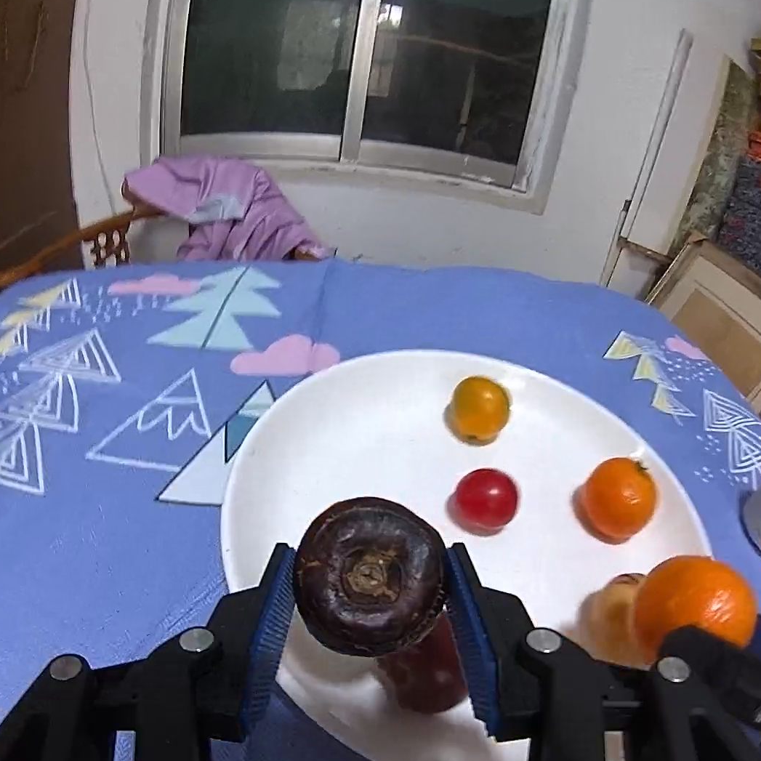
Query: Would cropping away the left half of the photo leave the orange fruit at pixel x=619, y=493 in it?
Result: Yes
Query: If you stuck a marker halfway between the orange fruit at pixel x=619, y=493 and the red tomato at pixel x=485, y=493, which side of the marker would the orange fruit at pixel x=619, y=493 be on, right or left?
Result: Right
